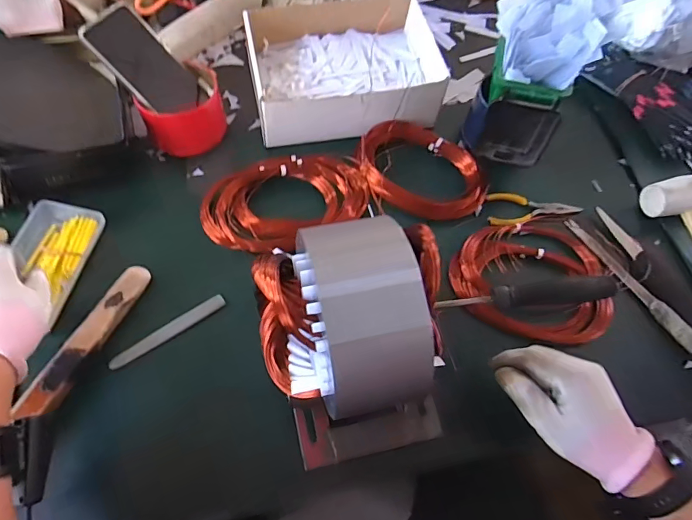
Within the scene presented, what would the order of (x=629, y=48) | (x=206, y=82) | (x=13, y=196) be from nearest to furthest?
(x=13, y=196), (x=206, y=82), (x=629, y=48)

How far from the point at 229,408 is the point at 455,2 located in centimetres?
76.7

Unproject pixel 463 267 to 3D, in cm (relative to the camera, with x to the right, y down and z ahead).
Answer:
(13.7, 0.9, 53.8)

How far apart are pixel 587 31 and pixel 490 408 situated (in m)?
0.439

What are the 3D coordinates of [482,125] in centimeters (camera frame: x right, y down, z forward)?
(17.1, -16.7, 58.9)

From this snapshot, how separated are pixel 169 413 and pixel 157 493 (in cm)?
7.6

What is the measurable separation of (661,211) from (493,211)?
0.198m

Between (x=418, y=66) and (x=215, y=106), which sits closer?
(x=215, y=106)

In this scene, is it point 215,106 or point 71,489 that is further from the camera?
point 215,106

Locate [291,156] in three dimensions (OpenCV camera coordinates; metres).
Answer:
(-0.073, -0.135, 0.607)

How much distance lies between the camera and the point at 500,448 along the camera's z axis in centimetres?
57.8

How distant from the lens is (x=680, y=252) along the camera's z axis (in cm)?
59.2

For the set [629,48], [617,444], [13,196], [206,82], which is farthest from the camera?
[629,48]

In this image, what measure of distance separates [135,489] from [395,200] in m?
0.435

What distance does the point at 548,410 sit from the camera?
39.5 centimetres

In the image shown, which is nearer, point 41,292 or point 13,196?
point 41,292

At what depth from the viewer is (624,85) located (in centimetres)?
70.4

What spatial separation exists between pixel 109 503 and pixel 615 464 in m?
0.446

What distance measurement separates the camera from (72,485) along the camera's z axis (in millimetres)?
397

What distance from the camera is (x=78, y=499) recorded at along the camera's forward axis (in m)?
0.394

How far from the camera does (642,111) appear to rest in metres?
0.685

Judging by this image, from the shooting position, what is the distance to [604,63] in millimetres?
707

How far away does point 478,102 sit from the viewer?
0.606 m
